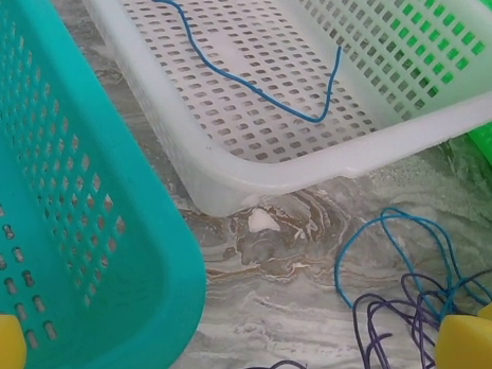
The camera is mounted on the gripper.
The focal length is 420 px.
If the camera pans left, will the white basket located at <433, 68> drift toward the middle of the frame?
No.
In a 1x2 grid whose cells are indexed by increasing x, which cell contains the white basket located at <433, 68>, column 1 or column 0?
Column 1.
